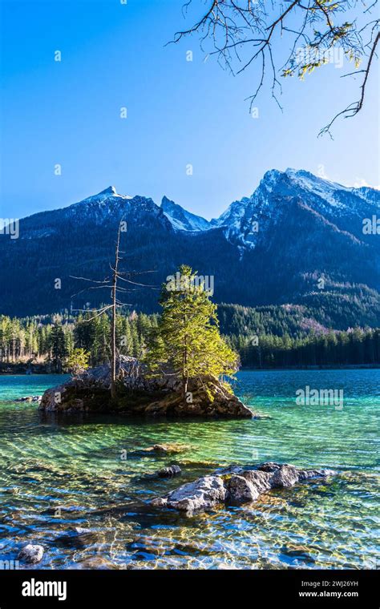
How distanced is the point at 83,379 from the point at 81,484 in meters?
23.9

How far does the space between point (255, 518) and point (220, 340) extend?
22.3m

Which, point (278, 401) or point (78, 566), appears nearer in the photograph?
point (78, 566)

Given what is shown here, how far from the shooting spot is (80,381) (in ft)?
114

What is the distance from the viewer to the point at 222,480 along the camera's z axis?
1132 centimetres

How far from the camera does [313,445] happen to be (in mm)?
18172

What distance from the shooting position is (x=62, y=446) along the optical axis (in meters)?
18.4

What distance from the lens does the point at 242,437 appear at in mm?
20375

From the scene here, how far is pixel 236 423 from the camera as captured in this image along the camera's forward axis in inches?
1031

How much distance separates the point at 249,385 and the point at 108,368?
135 ft

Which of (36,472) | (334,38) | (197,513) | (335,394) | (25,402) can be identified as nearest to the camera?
(334,38)

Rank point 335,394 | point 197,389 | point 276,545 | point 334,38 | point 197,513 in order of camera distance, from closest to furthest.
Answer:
point 334,38 < point 276,545 < point 197,513 < point 197,389 < point 335,394

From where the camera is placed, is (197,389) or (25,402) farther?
(25,402)

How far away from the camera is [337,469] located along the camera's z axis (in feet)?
44.4

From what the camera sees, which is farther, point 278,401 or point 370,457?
point 278,401

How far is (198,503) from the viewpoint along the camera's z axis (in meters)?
9.85

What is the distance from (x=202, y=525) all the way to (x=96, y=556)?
2.53 m

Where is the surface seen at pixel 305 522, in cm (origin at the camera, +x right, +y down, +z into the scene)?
(259, 487, 885)

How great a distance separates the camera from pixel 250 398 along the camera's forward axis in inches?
1742

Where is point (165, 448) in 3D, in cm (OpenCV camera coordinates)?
(-106, 622, 1709)

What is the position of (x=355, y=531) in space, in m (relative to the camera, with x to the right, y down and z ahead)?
(3.52, 4.84, 8.41)

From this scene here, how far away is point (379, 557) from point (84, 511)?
6451 mm

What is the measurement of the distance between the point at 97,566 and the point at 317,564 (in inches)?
152
